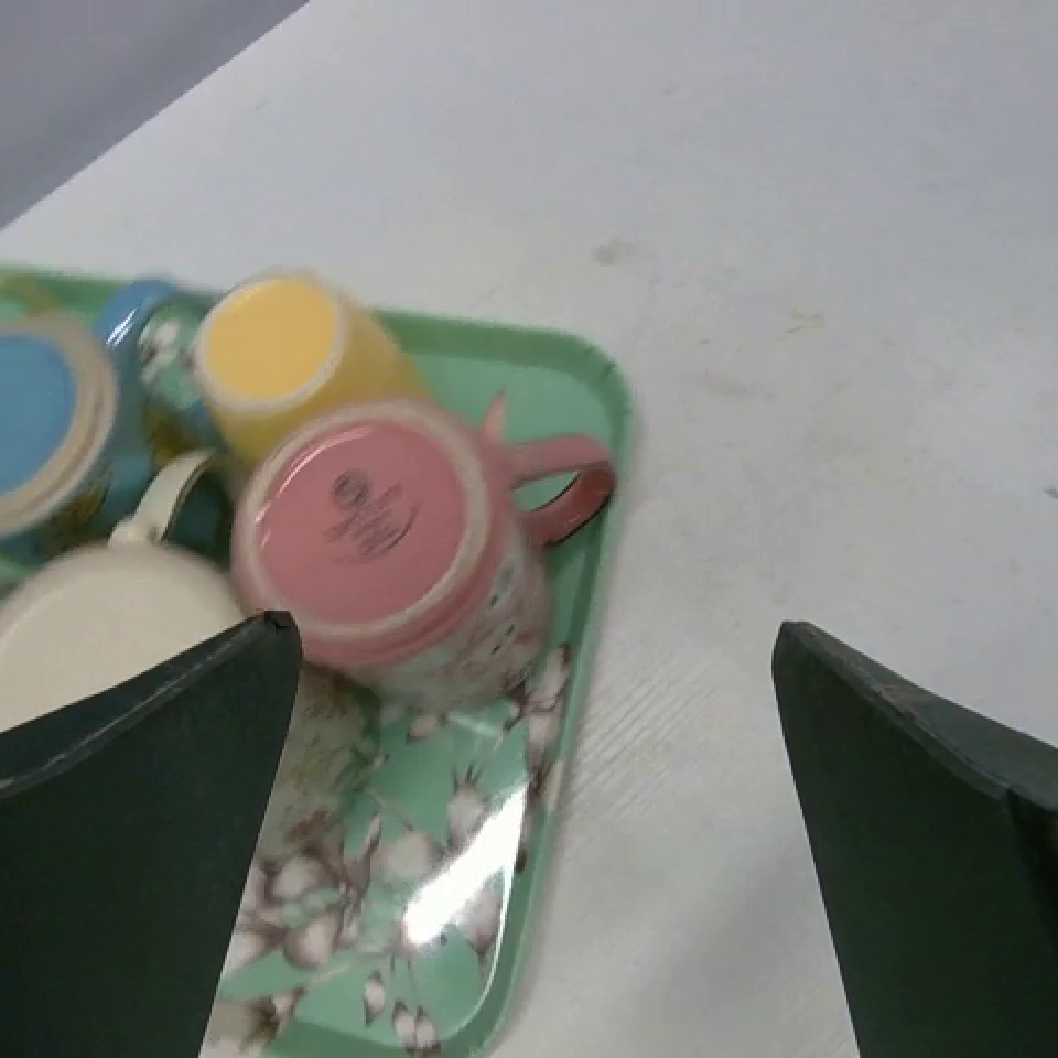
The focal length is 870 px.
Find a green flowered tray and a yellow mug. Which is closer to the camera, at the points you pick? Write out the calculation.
Green flowered tray: pixel (380, 937), depth ≈ 33.1 cm
Yellow mug: pixel (287, 351), depth ≈ 29.3 cm
Compare the depths: 29.3 < 33.1
Closer: yellow mug
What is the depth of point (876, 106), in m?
0.416
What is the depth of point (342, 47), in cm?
47.7
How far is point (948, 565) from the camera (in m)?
0.346
